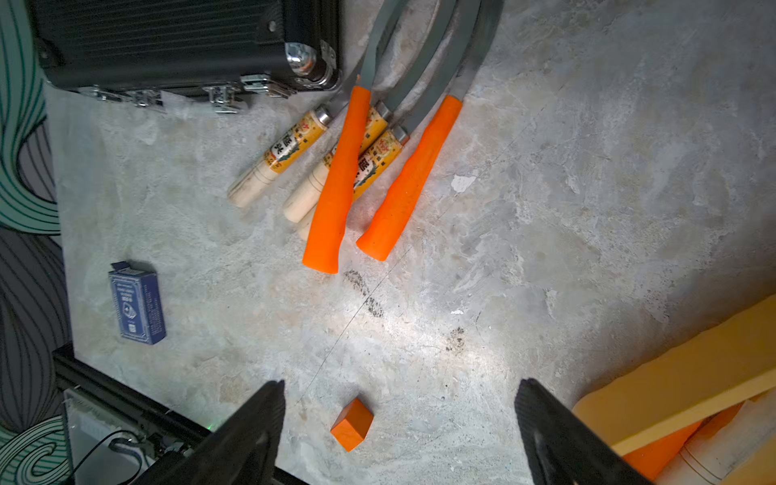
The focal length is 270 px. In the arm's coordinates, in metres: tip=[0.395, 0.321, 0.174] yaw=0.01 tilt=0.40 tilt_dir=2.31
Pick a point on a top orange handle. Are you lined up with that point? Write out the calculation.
Top orange handle: at (336, 189)
Spot straight below the gripper: (445, 267)
Offset right in the image ≈ -0.085 m
Offset up in the image ≈ 0.066 m
Image right, in the arm's axes = (cos(yaw), sin(yaw)) = (cos(0.01), sin(0.01)) = (1.000, 0.010)
Image up, in the arm's axes = (-sin(yaw), cos(yaw)) = (-0.010, 1.000)
Move = offset right * image right + offset up * image up = -0.085 * (1.000, 0.010) + 0.066 * (-0.010, 1.000) = (-0.086, 0.065) m
Target = tip + move = (0.395, 0.321) + (-0.086, 0.065) = (0.309, 0.386) m
Length of the move = sqrt((-0.086)^2 + 0.065^2) = 0.108 m
Lined up (within 0.02 m)? 0.108 >= 0.02, so no
